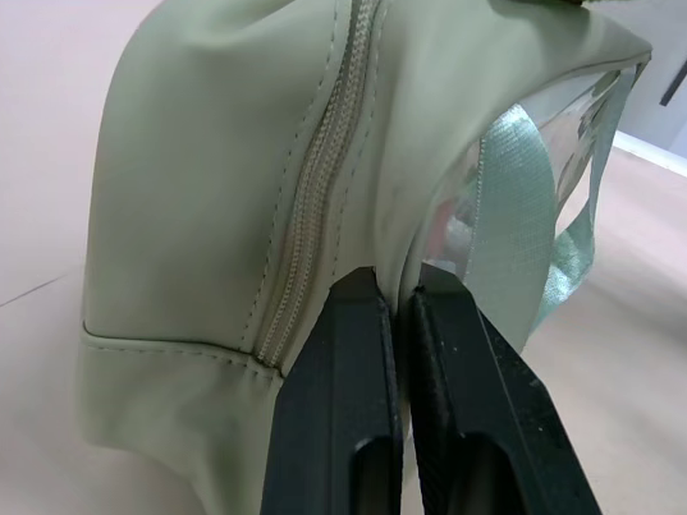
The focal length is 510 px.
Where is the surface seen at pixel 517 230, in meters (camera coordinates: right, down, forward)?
(0.041, -0.006, 0.118)

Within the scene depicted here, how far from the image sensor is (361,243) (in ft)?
0.337

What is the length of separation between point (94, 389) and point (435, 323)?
10.9cm

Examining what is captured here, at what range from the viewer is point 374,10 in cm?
9.8

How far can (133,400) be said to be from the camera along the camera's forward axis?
13.6 cm

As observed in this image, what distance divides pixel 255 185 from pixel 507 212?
56 millimetres

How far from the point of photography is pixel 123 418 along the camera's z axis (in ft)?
0.458

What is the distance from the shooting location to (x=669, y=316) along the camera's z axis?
0.330 meters

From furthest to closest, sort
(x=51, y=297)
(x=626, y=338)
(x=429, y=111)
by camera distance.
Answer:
(x=626, y=338)
(x=51, y=297)
(x=429, y=111)

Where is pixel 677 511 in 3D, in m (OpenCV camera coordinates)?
(0.140, 0.107, 0.207)

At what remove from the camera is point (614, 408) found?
24.7 centimetres

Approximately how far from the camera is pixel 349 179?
0.102 meters

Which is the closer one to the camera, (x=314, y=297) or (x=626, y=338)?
(x=314, y=297)

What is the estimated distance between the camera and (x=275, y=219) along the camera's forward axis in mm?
112

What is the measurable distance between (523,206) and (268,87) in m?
0.062

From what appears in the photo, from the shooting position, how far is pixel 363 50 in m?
0.098

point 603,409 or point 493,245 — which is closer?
point 493,245

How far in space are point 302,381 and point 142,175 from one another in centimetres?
7.3

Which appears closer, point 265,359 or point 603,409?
point 265,359

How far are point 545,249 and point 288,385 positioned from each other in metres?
0.086

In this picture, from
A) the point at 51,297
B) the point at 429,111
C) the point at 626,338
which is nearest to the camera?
the point at 429,111

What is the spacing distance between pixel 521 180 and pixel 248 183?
60mm

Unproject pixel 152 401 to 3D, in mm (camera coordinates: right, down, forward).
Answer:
(-51, 39, 134)
